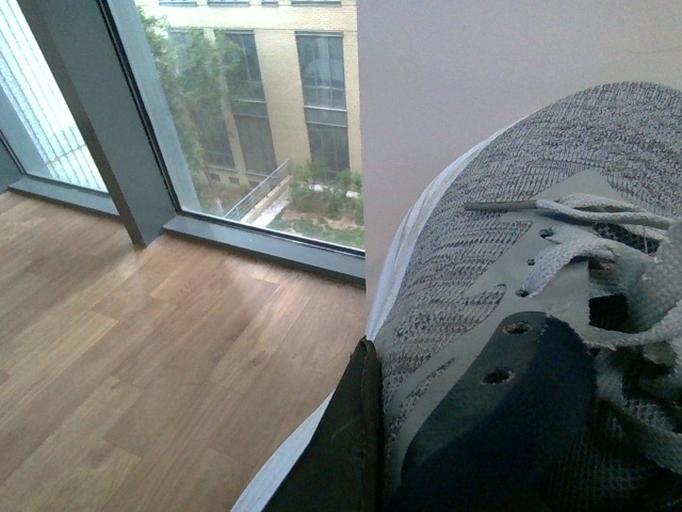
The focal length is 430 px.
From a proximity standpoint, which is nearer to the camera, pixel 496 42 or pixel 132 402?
pixel 496 42

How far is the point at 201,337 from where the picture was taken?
115.4cm

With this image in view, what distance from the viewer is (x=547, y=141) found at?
0.461 feet

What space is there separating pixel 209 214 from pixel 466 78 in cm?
131.6

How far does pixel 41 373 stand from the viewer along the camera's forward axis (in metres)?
1.074

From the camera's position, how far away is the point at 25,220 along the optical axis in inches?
68.29

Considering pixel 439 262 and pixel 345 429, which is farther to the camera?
pixel 439 262

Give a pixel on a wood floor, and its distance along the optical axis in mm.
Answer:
(140, 351), 1119 mm

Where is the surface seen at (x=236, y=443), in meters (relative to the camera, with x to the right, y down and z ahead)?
(-0.220, 0.383, 0.896)

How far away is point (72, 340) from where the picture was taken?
116.2cm

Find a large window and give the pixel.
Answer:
(256, 116)

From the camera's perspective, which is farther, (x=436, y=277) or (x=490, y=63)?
(x=490, y=63)

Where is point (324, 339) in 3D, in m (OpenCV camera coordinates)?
(-0.041, 0.205, 1.127)

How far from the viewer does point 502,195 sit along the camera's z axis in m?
0.124

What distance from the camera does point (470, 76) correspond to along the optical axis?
1.417 ft

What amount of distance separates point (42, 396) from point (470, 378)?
4.077ft

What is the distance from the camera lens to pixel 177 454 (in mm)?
883

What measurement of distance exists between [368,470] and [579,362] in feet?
0.119

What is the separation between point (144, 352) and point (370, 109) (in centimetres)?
92.8
